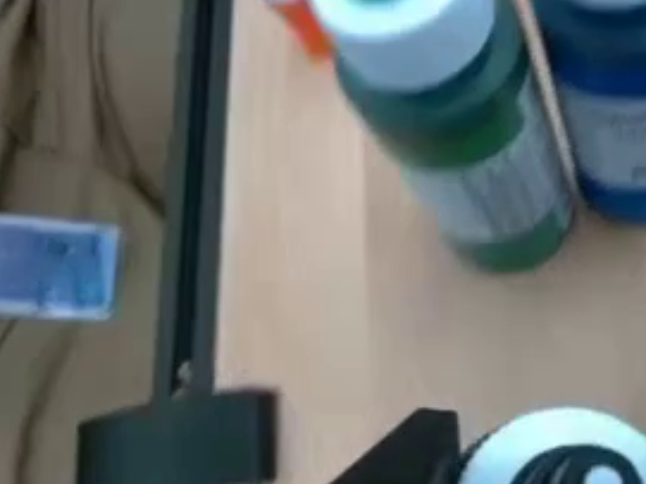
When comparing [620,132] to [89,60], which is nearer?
[620,132]

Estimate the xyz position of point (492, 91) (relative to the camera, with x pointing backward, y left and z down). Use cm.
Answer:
(-13.0, -2.9, -2.5)

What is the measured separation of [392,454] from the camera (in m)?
0.09

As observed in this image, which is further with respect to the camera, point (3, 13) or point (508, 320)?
point (3, 13)

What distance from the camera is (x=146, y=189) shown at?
58.5cm

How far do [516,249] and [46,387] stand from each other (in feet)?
1.31

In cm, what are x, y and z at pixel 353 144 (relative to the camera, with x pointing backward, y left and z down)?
(-22.8, -1.0, -2.8)

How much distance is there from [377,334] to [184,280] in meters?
0.06

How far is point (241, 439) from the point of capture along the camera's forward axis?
0.663ft

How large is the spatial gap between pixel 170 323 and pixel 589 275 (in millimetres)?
119

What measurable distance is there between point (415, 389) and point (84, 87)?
46.8cm

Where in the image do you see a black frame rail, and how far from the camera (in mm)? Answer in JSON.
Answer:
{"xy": [199, 220], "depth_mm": 246}

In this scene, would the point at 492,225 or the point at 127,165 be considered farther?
the point at 127,165

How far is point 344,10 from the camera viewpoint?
12.1 centimetres

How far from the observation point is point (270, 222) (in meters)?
0.23

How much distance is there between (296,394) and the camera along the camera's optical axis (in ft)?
0.68

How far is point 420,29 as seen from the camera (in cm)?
11.7

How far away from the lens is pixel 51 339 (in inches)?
20.50
